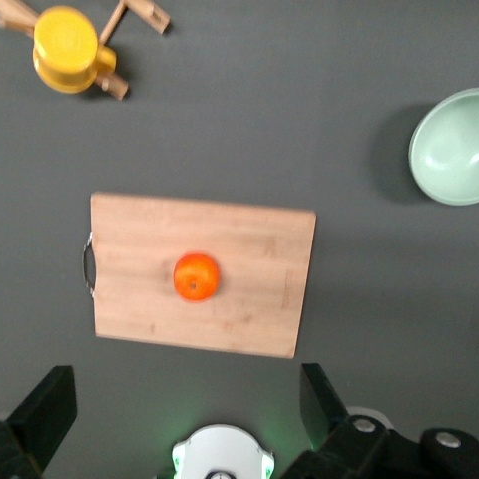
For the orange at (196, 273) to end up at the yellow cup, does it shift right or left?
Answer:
left
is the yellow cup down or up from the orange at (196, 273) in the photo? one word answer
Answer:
up
